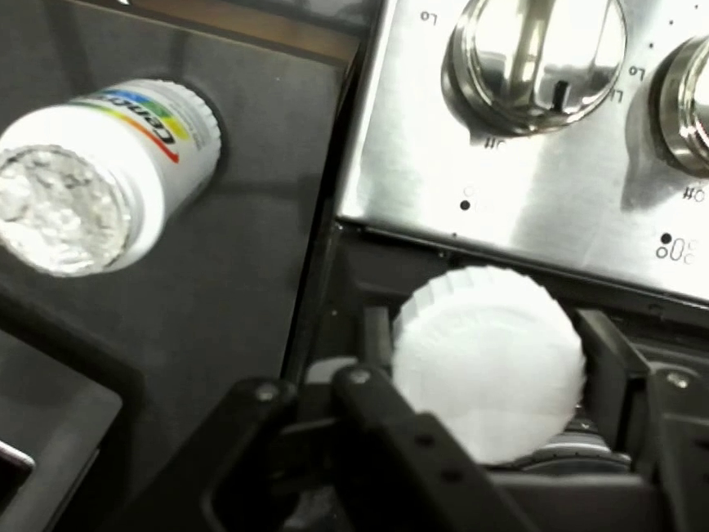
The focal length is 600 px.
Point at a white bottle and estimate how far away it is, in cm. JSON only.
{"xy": [105, 175], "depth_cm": 17.1}
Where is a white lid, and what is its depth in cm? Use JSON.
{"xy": [492, 378], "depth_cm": 15.9}
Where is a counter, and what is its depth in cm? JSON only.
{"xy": [241, 268], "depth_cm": 29.3}
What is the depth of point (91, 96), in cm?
20.0
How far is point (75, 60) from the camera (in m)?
0.254
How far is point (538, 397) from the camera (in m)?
0.158
